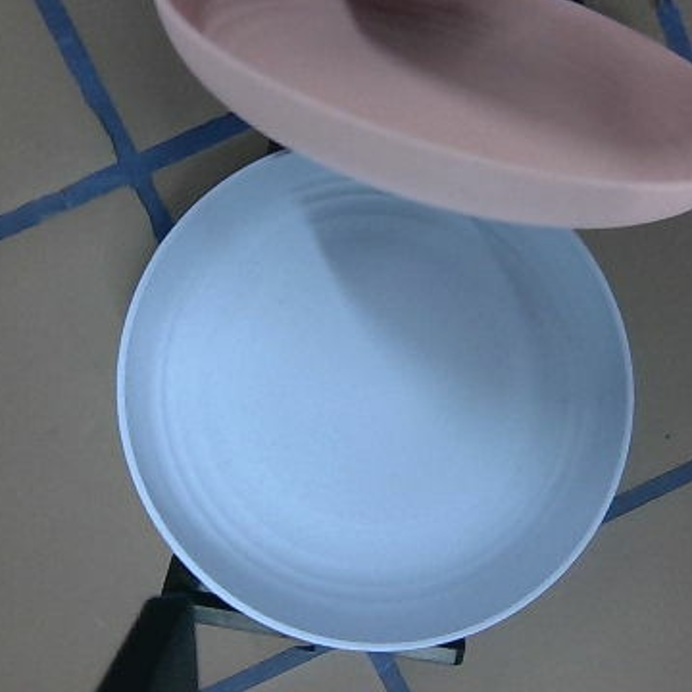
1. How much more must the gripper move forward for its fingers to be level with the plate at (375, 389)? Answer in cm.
The fingertips would draw even with the plate at (375, 389) after a forward move of 23 centimeters.
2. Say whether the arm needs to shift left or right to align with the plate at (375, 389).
Horizontally, the plate at (375, 389) is offset from the gripper to the left.
